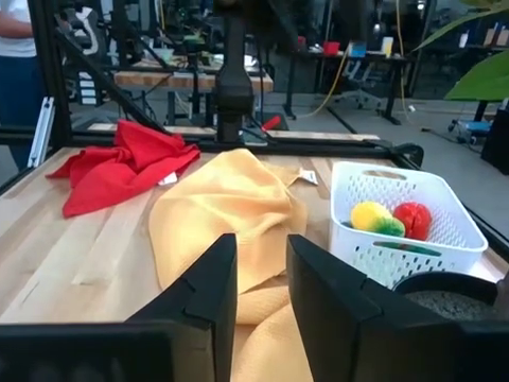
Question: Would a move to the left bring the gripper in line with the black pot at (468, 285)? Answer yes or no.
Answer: No

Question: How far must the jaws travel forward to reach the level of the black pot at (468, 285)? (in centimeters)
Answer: 12.4

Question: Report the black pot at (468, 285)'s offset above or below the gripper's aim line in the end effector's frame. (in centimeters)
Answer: 10.5 down

